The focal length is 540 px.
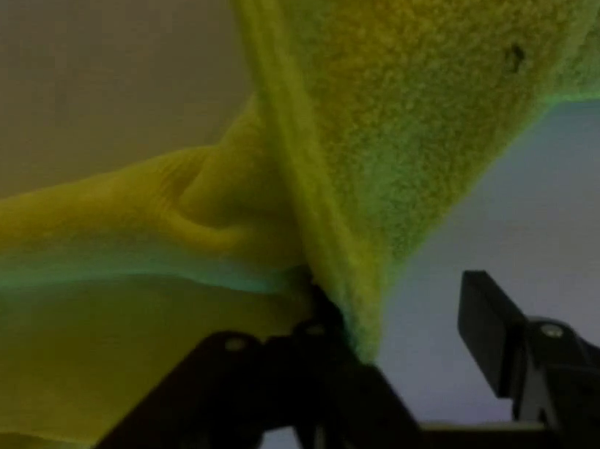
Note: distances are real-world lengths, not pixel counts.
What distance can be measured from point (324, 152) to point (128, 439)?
0.083m

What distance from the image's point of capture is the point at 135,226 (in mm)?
154

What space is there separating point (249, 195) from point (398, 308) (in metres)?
0.077

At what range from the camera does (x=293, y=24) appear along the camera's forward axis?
136 mm

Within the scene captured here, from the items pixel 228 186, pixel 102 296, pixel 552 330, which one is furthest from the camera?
pixel 102 296

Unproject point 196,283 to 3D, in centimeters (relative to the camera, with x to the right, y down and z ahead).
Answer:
(-3.3, 1.9, 17.3)

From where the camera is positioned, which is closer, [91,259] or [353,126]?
[353,126]

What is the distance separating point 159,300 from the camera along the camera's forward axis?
17.9 cm

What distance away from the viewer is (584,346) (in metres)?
0.121

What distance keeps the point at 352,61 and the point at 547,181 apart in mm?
83

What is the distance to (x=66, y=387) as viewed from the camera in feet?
0.640

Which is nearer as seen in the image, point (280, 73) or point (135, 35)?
point (280, 73)

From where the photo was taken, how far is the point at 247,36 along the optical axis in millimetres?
137

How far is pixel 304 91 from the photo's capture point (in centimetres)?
13.8

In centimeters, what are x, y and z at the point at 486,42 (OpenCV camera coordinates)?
(4.7, -4.6, 13.5)

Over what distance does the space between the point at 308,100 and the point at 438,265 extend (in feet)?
0.269

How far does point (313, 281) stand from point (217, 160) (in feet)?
0.147

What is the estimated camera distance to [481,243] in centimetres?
18.5

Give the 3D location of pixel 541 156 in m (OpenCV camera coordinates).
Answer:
(0.078, -0.022, 0.174)

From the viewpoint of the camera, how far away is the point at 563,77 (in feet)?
0.508

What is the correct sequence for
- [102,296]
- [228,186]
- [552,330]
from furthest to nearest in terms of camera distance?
[102,296] → [228,186] → [552,330]

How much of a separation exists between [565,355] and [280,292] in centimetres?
8.0
